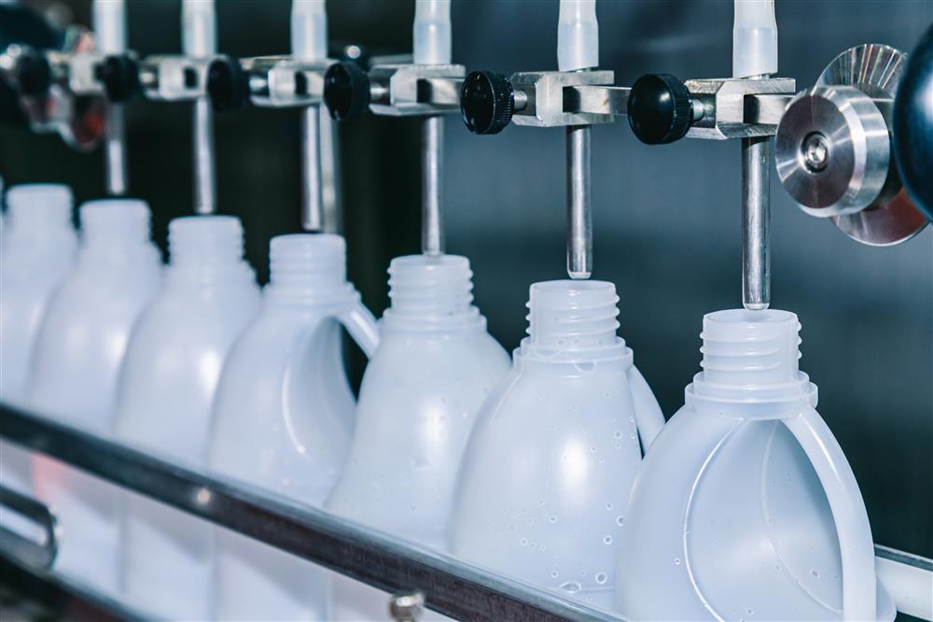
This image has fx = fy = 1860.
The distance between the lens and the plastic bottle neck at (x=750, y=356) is 75cm.
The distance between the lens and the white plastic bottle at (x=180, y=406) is 103cm.
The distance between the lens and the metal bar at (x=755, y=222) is 80cm.
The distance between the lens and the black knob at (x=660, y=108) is 76cm.
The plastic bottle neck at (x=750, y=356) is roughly 4cm across.
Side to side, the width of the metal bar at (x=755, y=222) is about 1cm.
